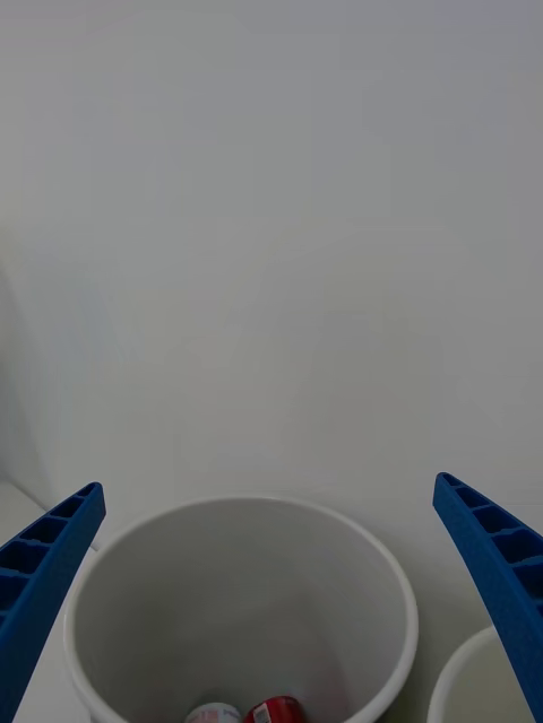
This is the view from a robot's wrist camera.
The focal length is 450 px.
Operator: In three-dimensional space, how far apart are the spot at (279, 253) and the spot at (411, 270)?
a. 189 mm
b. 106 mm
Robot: b.
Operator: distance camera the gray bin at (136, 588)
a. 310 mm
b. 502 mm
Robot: a.
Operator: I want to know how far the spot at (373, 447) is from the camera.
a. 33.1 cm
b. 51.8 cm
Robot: a.
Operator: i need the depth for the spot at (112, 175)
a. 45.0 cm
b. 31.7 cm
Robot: a.
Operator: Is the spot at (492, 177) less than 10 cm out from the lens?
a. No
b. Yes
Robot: a.
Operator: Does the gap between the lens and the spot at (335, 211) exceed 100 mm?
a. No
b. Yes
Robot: b.
